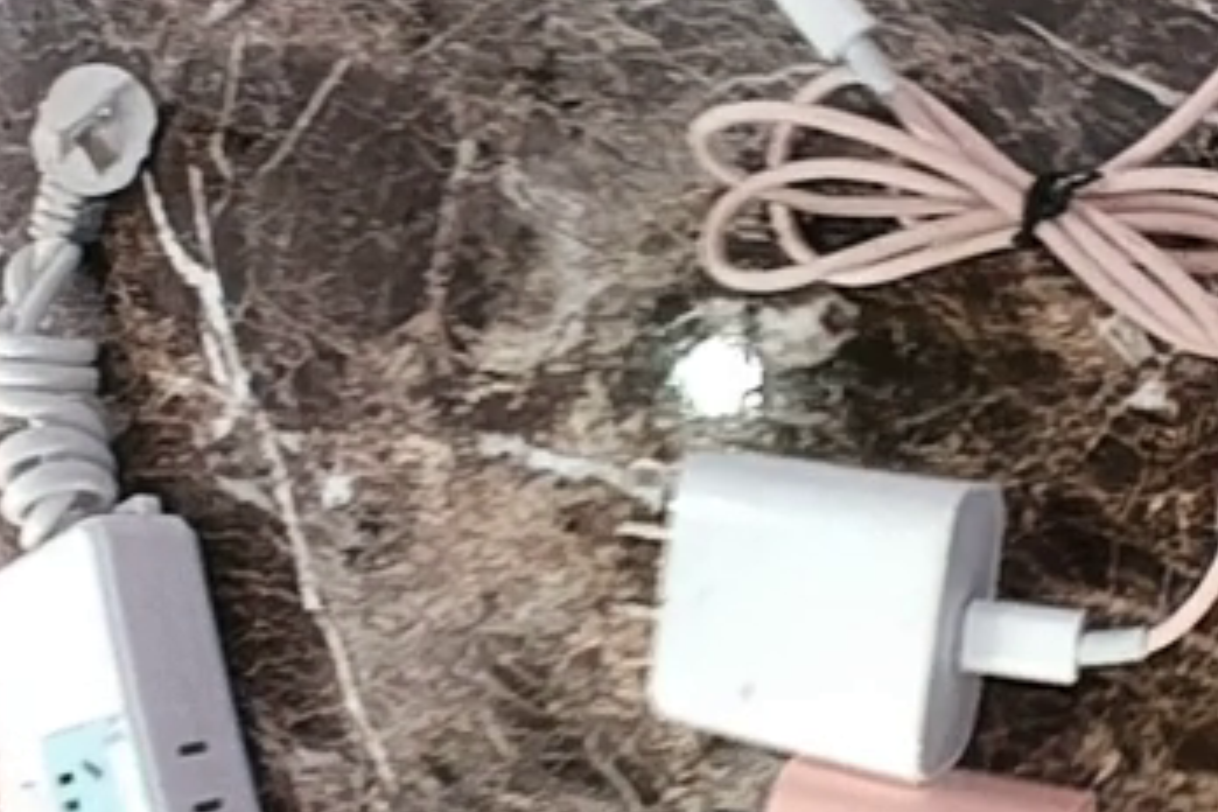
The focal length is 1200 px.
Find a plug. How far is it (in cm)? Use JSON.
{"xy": [831, 621], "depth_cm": 15.8}
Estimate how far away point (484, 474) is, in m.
0.22
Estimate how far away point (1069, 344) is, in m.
0.17
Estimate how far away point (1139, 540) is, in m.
0.17
